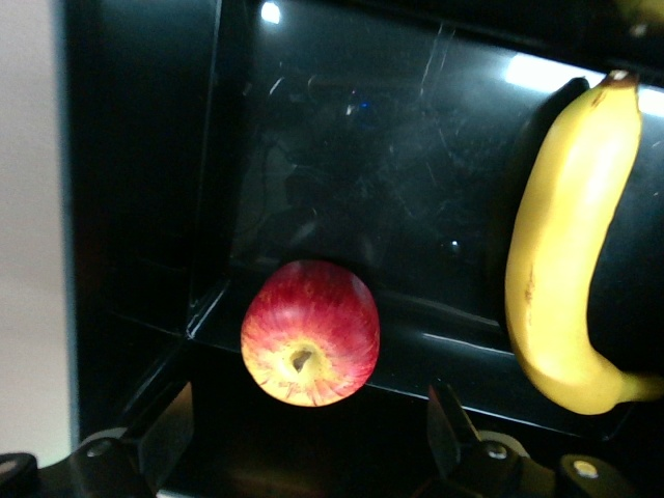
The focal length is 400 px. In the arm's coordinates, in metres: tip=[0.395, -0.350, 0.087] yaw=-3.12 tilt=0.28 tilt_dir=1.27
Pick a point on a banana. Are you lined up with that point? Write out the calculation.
Banana: at (571, 250)
Spot straight below the gripper: (319, 362)
Offset right in the picture: about 0.117 m
Offset up in the picture: about 0.049 m
Picture right, in the arm's axes = (cos(yaw), sin(yaw)) = (cos(-3.12), sin(-3.12)) = (-1.000, -0.022)
Picture up, in the arm's axes = (-sin(yaw), cos(yaw)) = (0.022, -1.000)
Move = offset right * picture right + offset up * picture up = 0.117 * (-1.000, -0.022) + 0.049 * (0.022, -1.000) = (-0.116, -0.052) m
Goal = tip + move = (0.395, -0.350) + (-0.116, -0.052) = (0.279, -0.402) m
Distance to move = sqrt((-0.116)^2 + (-0.052)^2) = 0.127 m
Lined up (within 0.02 m)? 0.127 >= 0.02, so no
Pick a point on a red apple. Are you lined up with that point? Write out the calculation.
Red apple: at (309, 332)
Spot straight below the gripper: (319, 362)
Offset right in the picture: about -0.004 m
Offset up in the picture: about 0.015 m
Picture right, in the arm's axes = (cos(yaw), sin(yaw)) = (cos(-3.12), sin(-3.12)) = (-1.000, -0.022)
Picture up, in the arm's axes = (-sin(yaw), cos(yaw)) = (0.022, -1.000)
Move = offset right * picture right + offset up * picture up = -0.004 * (-1.000, -0.022) + 0.015 * (0.022, -1.000) = (0.004, -0.015) m
Goal = tip + move = (0.395, -0.350) + (0.004, -0.015) = (0.399, -0.365) m
Distance to move = sqrt(0.004^2 + (-0.015)^2) = 0.016 m
Lined up (within 0.02 m)? 0.016 < 0.02, so yes
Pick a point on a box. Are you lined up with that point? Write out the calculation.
Box: at (146, 208)
Spot straight below the gripper: (319, 362)
Offset right in the picture: about -0.077 m
Offset up in the picture: about 0.074 m
Picture right, in the arm's axes = (cos(yaw), sin(yaw)) = (cos(-3.12), sin(-3.12)) = (-1.000, -0.022)
Picture up, in the arm's axes = (-sin(yaw), cos(yaw)) = (0.022, -1.000)
Move = offset right * picture right + offset up * picture up = -0.077 * (-1.000, -0.022) + 0.074 * (0.022, -1.000) = (0.079, -0.072) m
Goal = tip + move = (0.395, -0.350) + (0.079, -0.072) = (0.474, -0.422) m
Distance to move = sqrt(0.079^2 + (-0.072)^2) = 0.107 m
Lined up (within 0.02 m)? 0.107 >= 0.02, so no
